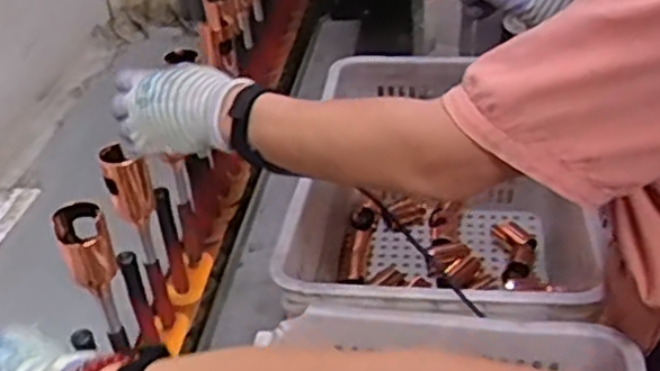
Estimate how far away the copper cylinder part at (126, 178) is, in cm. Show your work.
Opposite edges: (113, 143), (140, 223)
Physical size ~ 8.4 cm
Apparent size = sqrt((140 - 113)**2 + (223 - 143)**2) = 84 px
Focal length ~ 770 px
Distance from the camera = focal length * physical size / apparent size = 770 * 8.4 / 84 = 77.0 cm
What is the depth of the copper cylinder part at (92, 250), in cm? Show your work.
Opposite edges: (72, 202), (101, 290)
Physical size ~ 8.2 cm
Apparent size = sqrt((101 - 72)**2 + (290 - 202)**2) = 93 px
Distance from the camera = focal length * physical size / apparent size = 770 * 8.2 / 93 = 67.9 cm
